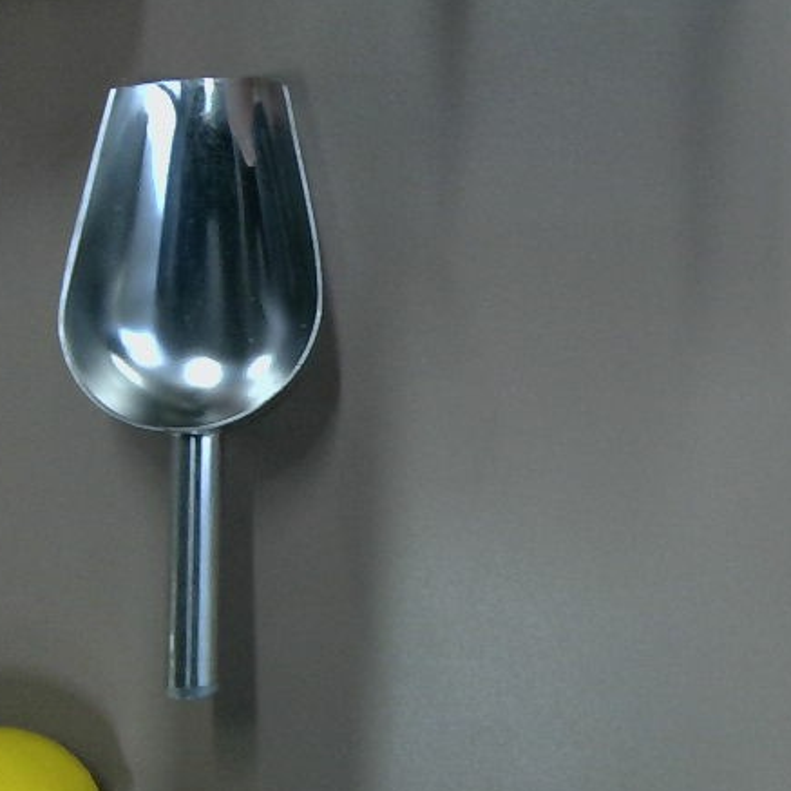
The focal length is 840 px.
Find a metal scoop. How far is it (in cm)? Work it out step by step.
Position in the image: (190, 297)
Edges: (66, 357), (268, 398)
Span in the image = √((268 - 66)² + (398 - 357)²) = 206 px
True span ≈ 7.5 cm
Distance from the camera = focal length · true span / span in the image = 840 · 7.5 / 206 = 30.6 cm
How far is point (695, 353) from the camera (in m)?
0.34
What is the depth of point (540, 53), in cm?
34.1
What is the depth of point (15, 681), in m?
0.36
